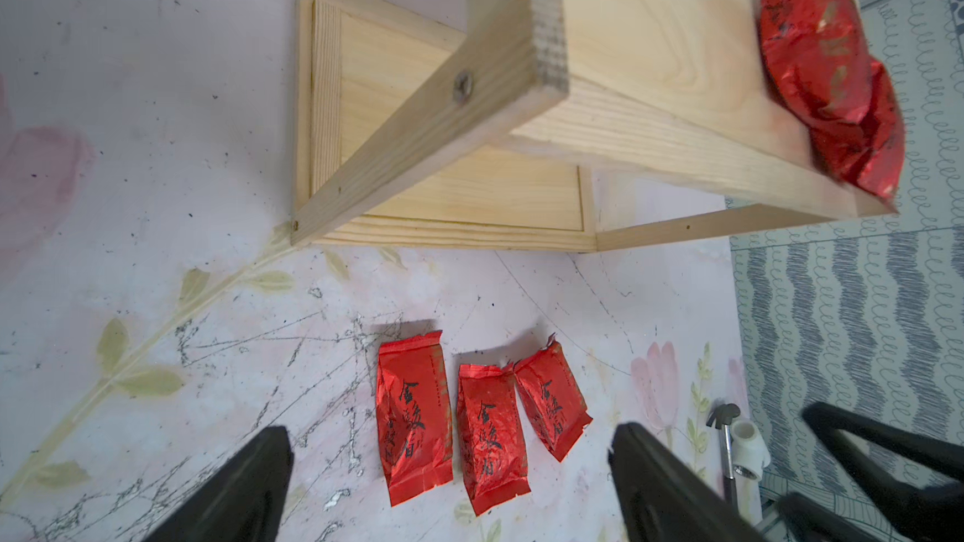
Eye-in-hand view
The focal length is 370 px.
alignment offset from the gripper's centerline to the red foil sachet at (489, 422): Right 30 mm; down 165 mm
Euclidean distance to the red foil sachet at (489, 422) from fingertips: 215 mm
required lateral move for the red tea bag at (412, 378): Left
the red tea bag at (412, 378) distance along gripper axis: 135 mm
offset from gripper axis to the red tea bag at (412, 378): Left 28 mm; down 121 mm
